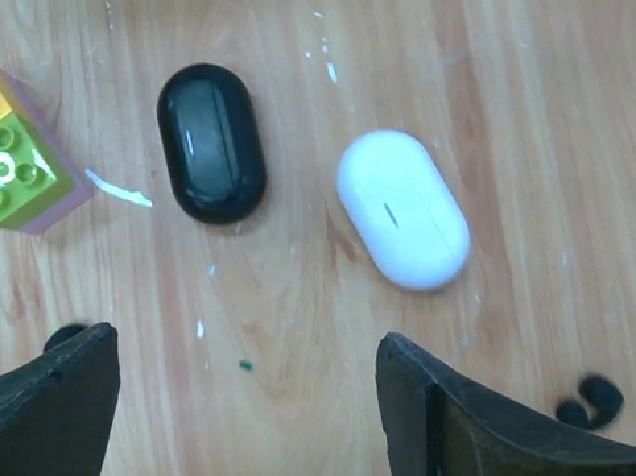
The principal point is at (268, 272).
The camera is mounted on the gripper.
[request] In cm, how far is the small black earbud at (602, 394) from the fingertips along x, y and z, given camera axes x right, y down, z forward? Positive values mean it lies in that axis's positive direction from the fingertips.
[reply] [14.2, 3.2, 8.1]
